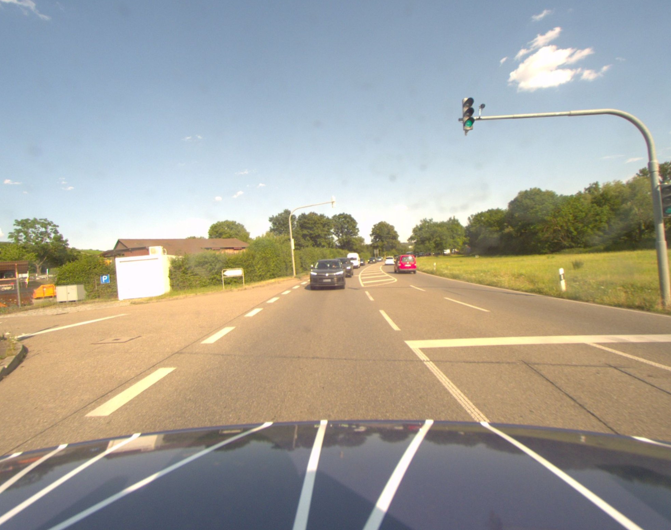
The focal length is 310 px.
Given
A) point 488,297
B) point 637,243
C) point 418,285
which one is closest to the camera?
point 488,297

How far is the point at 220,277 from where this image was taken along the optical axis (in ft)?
75.6

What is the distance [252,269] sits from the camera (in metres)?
24.6

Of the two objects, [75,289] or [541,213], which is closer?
[75,289]

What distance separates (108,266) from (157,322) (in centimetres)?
1609

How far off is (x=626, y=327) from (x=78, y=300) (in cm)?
2739

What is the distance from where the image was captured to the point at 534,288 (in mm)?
14755

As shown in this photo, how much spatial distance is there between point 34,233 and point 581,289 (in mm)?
77060

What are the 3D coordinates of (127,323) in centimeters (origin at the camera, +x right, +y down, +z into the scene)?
(-693, 195, 1009)

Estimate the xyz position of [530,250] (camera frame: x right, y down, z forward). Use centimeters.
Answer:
(4886, -357, 8065)

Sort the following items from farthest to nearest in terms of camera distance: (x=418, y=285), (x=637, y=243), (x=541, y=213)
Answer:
1. (x=541, y=213)
2. (x=637, y=243)
3. (x=418, y=285)

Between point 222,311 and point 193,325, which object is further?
point 222,311

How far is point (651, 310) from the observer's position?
858 centimetres

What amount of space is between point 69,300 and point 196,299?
1069 cm

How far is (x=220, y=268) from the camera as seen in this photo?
75.4 feet

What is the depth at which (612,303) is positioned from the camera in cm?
986

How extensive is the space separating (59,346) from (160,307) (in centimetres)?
733

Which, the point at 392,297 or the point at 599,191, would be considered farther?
the point at 599,191

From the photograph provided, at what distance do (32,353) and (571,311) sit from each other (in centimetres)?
1400

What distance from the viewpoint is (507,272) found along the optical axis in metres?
19.1

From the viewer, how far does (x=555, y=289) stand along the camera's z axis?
492 inches

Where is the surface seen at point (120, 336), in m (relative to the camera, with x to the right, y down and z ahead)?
(-5.70, 1.90, 8.04)

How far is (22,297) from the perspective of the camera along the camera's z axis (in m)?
21.3
